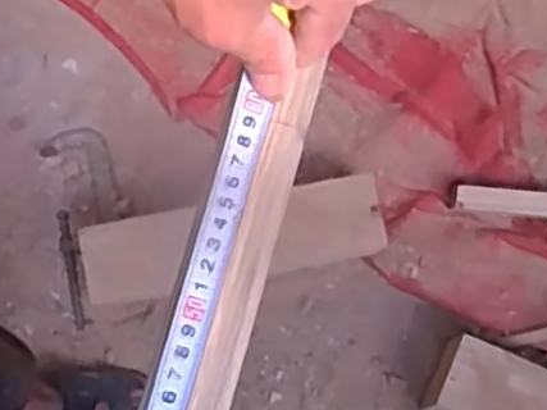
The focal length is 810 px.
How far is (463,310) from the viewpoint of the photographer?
1311 mm

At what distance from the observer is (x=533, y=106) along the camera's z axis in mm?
1390

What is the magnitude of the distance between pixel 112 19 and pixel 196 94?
0.630 ft

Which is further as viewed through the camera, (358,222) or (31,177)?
(31,177)

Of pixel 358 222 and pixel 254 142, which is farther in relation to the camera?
pixel 358 222

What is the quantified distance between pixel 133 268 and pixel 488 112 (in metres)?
0.645

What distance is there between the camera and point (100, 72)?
1388 mm

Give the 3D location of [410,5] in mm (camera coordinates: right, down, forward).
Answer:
(232, -336, 1409)

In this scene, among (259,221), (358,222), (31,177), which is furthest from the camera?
(31,177)

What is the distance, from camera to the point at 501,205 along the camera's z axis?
1309 mm

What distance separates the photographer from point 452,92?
1.380m

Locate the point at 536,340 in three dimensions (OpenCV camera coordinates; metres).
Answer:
(0.410, 0.212, 1.270)

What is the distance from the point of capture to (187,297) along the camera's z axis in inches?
13.89

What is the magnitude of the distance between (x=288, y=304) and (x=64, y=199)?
1.337 feet

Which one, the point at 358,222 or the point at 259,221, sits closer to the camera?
the point at 259,221

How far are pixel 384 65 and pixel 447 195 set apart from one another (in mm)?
248

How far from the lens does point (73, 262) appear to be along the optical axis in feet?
4.263

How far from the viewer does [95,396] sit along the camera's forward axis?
1.191 m

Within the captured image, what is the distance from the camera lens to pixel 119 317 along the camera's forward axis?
51.20 inches

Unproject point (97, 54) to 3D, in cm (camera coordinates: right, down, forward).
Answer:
(-30.0, -25.5, 139.1)

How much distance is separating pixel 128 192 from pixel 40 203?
5.73 inches

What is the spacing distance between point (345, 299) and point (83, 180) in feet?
1.557

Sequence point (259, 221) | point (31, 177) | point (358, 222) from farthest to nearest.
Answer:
1. point (31, 177)
2. point (358, 222)
3. point (259, 221)
